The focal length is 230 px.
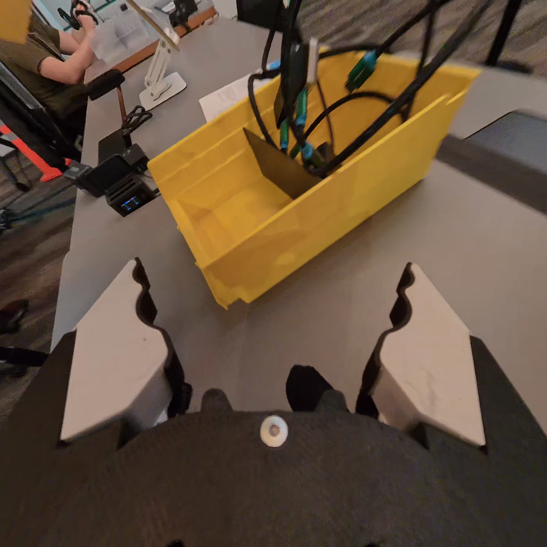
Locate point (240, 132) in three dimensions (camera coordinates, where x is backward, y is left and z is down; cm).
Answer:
(-31.9, 4.7, -19.6)

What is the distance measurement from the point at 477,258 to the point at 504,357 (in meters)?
0.091

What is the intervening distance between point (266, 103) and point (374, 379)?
0.358 meters

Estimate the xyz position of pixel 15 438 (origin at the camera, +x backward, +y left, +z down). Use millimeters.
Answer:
(-51, 58, 37)

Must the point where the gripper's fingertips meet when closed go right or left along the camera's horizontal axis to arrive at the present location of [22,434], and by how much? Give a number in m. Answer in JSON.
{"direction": "left", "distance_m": 0.057}

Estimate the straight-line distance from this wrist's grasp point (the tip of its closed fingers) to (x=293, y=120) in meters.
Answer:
0.152

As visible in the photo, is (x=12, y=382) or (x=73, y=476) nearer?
(x=73, y=476)

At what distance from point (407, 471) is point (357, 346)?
0.178 m

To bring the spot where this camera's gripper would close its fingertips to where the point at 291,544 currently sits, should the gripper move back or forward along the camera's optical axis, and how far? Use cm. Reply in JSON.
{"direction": "back", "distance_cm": 11.6}

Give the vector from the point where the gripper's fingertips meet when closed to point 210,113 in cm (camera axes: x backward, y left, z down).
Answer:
(-45.1, 16.5, -40.6)

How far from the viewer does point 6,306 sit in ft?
5.246

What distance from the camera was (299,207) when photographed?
0.611 ft

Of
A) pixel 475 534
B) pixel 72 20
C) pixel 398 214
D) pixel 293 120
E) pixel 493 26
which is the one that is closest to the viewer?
pixel 475 534

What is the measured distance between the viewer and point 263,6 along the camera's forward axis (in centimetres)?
101.1

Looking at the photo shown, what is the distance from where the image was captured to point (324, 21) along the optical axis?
2518 mm

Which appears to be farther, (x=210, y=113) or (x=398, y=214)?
(x=210, y=113)

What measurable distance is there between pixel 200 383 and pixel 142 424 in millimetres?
198

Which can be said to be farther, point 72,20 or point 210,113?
point 72,20

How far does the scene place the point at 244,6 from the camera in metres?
1.109

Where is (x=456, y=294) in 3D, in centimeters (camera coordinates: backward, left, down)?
(-20.8, -16.6, 1.9)

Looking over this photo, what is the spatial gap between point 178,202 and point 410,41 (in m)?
2.551

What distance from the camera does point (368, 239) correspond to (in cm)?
26.3

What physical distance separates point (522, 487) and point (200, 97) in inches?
35.13

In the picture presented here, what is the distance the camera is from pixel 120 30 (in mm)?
1175

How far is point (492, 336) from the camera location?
0.609 ft

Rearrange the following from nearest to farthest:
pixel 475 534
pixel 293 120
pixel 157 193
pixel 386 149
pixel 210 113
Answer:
1. pixel 475 534
2. pixel 386 149
3. pixel 293 120
4. pixel 157 193
5. pixel 210 113

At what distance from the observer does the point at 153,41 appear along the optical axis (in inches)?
44.61
